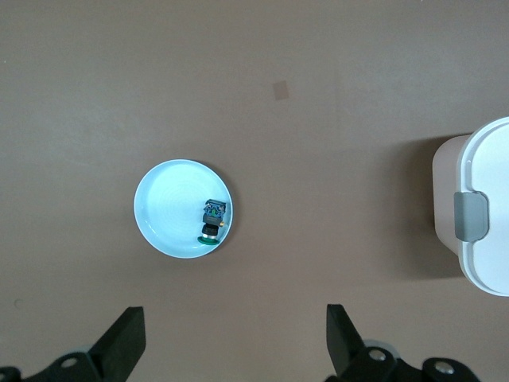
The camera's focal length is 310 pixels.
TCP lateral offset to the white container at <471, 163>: 0.282m to the right
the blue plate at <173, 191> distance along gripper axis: 0.414m
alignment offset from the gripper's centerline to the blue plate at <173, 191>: 0.146m to the left; 0.032m up
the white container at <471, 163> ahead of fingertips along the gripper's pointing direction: 0.232m
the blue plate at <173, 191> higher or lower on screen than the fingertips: higher
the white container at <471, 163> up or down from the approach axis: up
